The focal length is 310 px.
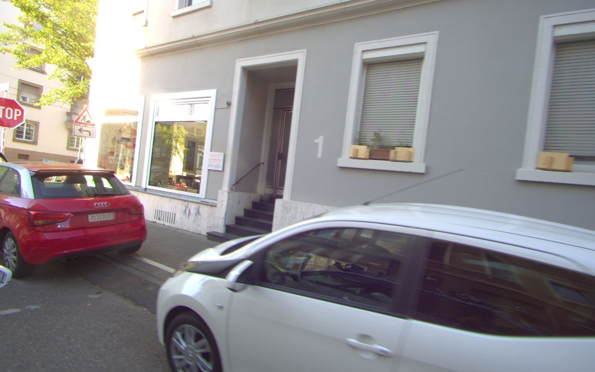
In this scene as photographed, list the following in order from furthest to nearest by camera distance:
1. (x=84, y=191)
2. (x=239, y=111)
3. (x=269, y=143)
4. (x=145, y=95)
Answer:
(x=145, y=95), (x=269, y=143), (x=239, y=111), (x=84, y=191)

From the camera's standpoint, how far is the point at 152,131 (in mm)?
8463

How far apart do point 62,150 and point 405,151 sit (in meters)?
35.7

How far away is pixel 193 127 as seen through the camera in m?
12.2

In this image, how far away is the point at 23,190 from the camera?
3970 millimetres

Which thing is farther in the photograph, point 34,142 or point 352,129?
point 34,142

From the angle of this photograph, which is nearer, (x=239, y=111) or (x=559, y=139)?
(x=559, y=139)

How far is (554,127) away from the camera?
4.10 m

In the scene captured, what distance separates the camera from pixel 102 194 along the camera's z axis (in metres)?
4.30

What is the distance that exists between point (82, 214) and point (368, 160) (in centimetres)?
428

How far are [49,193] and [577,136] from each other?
7.04 m

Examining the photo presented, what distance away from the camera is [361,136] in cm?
545

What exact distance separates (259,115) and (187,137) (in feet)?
31.4

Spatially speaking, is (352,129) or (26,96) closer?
(352,129)

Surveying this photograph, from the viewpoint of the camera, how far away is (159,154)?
8719 mm

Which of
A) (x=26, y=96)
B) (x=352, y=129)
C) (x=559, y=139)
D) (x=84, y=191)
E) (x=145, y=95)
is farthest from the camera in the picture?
(x=26, y=96)

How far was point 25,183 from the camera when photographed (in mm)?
4017

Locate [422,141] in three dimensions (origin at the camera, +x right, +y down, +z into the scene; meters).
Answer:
(1.94, -0.80, 4.81)

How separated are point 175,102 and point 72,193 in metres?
4.41

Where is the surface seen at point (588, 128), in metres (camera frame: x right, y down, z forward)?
(3.71, -0.82, 3.91)

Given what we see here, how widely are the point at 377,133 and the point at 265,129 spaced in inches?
131

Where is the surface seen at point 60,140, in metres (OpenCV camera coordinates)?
(-23.36, -5.07, 29.94)

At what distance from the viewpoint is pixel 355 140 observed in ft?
17.9
